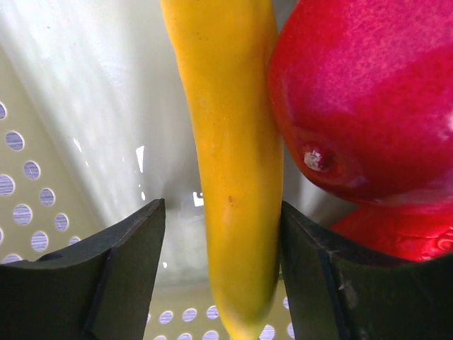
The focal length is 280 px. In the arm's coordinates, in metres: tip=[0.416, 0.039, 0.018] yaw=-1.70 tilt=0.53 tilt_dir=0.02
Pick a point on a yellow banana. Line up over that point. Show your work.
Yellow banana: pixel (222, 39)
Going straight down, the gripper lands at: (218, 206)
Error right in the image ~ 0.006 m
Error up in the image ~ 0.077 m
Image right, in the arm's axes = (cos(yaw), sin(yaw)) = (cos(-1.70), sin(-1.70)) = (-0.129, -0.992)
Image up, in the arm's axes = (-sin(yaw), cos(yaw)) = (0.992, -0.129)
Move = error right * image right + error up * image up = 0.006 * (-0.129, -0.992) + 0.077 * (0.992, -0.129) = (0.076, -0.016) m
Target = tip + move = (0.416, 0.039) + (0.076, -0.016) = (0.492, 0.023) m
Length of the move = sqrt(0.076**2 + (-0.016)**2) = 0.078 m
Lined up before the move (within 0.02 m)? 0.078 >= 0.02, so no
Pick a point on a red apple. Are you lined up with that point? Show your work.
Red apple: pixel (361, 74)
Going straight down, the gripper lands at: (218, 206)
Error right in the image ~ 0.039 m
Error up in the image ~ 0.068 m
Image right, in the arm's axes = (cos(yaw), sin(yaw)) = (cos(-1.70), sin(-1.70)) = (-0.129, -0.992)
Image up, in the arm's axes = (-sin(yaw), cos(yaw)) = (0.992, -0.129)
Move = error right * image right + error up * image up = 0.039 * (-0.129, -0.992) + 0.068 * (0.992, -0.129) = (0.062, -0.047) m
Target = tip + move = (0.416, 0.039) + (0.062, -0.047) = (0.478, -0.008) m
Length of the move = sqrt(0.062**2 + (-0.047)**2) = 0.078 m
Lined up (within 0.02 m)? 0.078 >= 0.02, so no
